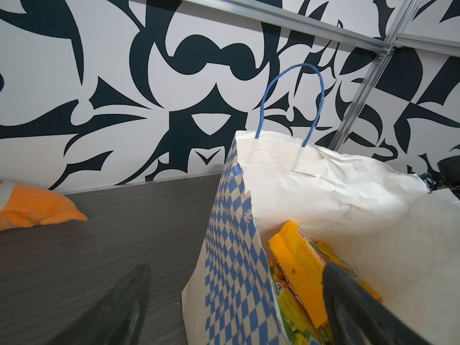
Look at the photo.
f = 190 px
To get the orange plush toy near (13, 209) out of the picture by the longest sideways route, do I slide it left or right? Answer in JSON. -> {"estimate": "right"}
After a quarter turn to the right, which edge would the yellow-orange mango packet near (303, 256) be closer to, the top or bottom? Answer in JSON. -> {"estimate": "bottom"}
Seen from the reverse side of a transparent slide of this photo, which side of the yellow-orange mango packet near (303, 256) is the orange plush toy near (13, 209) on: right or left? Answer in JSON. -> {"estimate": "right"}
